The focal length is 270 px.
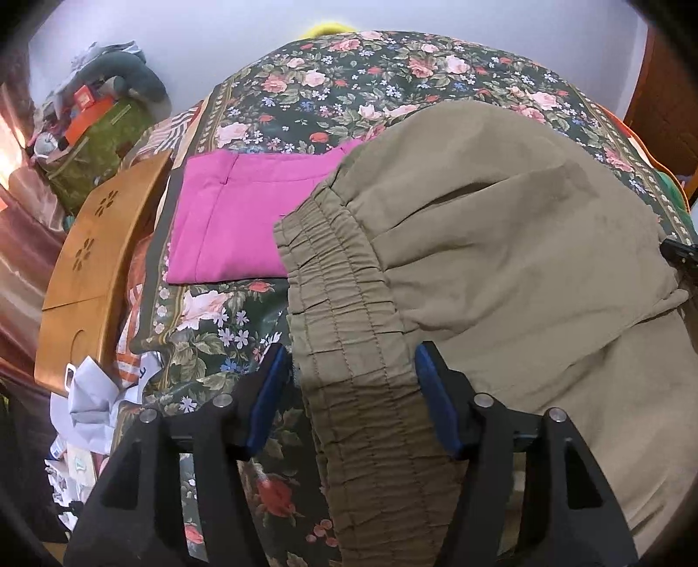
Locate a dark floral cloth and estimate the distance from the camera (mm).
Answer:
[349,92], 362 mm

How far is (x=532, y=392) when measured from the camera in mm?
89

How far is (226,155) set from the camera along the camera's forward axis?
0.920 feet

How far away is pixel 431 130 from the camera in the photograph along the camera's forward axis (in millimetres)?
156

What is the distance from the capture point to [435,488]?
7.8cm

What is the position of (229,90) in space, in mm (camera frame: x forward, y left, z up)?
(379, 231, 367)

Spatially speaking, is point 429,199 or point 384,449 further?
point 429,199

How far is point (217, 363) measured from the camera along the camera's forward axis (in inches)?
7.79

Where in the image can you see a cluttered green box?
(96, 144)

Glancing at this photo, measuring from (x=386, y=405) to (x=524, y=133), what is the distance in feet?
0.657

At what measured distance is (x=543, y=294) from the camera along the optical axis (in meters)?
0.107

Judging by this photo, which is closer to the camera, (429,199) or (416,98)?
(429,199)

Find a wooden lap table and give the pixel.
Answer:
[96, 262]

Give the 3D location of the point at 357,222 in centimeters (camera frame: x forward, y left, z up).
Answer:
(14.2, -0.4, 3.2)

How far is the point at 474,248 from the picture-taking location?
123 millimetres

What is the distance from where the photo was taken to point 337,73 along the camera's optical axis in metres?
0.366

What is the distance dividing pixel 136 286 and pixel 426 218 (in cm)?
40.8

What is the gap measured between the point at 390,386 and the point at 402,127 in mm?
161

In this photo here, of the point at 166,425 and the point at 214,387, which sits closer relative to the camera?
the point at 166,425

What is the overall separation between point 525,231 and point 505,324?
0.188 ft
